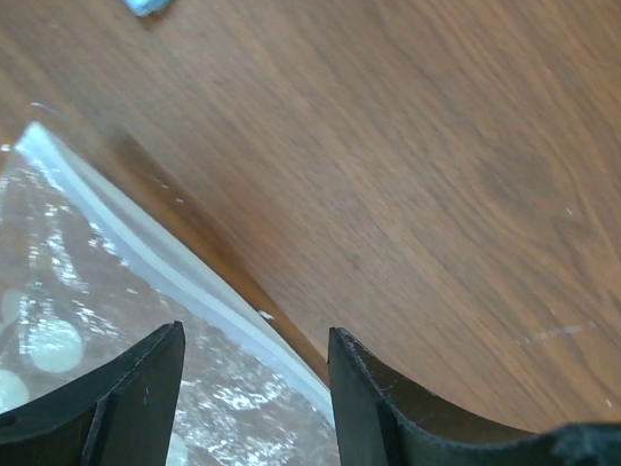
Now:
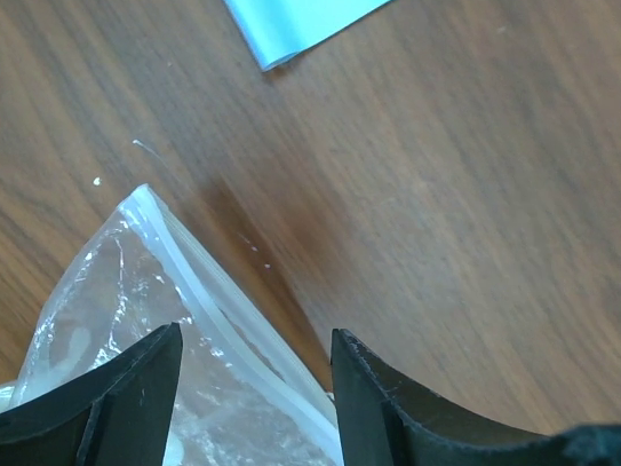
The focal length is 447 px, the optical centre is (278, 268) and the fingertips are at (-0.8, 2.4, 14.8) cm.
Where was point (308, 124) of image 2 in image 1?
[190, 61]
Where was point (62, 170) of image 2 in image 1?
out of view
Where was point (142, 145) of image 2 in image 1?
[42, 107]
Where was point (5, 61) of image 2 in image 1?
out of view
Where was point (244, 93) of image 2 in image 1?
[127, 42]
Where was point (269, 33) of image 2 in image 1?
out of view
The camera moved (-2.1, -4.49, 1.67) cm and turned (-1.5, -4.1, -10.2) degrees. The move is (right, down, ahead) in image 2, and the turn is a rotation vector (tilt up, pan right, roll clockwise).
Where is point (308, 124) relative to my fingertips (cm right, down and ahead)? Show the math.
In image 1: (190, 61)
Lens distortion: small
Without the rotation = (190, 61) rotated by (1.5, 4.1, 10.2) degrees = (261, 39)
Shift in y = 39 - 124 = -85 px
Pixels from centre = 39 - 268 = -229 px
Depth = (focal length × move down - pixels from centre × move ahead) / shift = (447 × (-4.49) - (-229) × 1.67) / (-85) = (-2007.03 - (-382.43)) / (-85) = -1624.6 / (-85) = 19.1 cm
Right of the camera = (x - centre x) × depth / focal length = (308 - 278) × 19.1 / 447 = 1.3 cm
Down from the camera = (y - centre y) × depth / focal length = (124 - 268) × 19.1 / 447 = -6.2 cm
Offset = (right, down, depth) - fingertips = (1.3, -6.2, 19.1) - (-0.8, 2.4, 14.8) = (2.1, -8.6, 4.3) cm
If I closed now, would that point be between the fingertips? no
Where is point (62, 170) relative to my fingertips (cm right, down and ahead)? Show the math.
In image 1: out of view, so can't triangulate
Depth ≈ 20.1 cm
Right of the camera = (x - centre x) × depth / focal length = (62 - 278) × 20.1 / 447 = -9.7 cm
Down from the camera = (y - centre y) × depth / focal length = (170 - 268) × 20.1 / 447 = -4.4 cm
Offset = (right, down, depth) - fingertips = (-9.7, -4.4, 20.1) - (-0.8, 2.4, 14.8) = (-8.9, -6.8, 5.3) cm
If I closed now, would that point be between the fingertips? no
